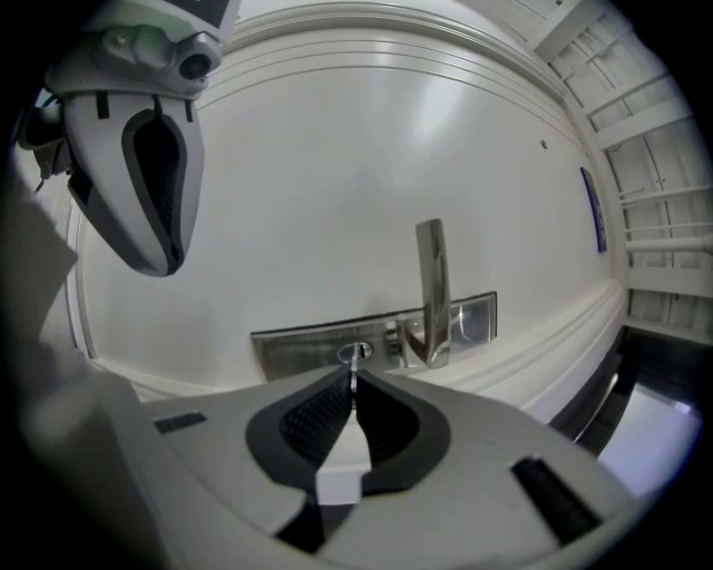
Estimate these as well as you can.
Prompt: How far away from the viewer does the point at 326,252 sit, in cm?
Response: 18.4 centimetres

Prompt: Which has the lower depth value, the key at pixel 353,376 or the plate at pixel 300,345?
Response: the key

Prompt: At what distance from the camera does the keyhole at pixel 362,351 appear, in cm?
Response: 18.1 centimetres

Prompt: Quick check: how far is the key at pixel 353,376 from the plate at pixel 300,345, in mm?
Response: 103 millimetres

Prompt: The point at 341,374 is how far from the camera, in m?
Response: 0.094 metres

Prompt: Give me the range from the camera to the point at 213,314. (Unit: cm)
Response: 18.1 centimetres

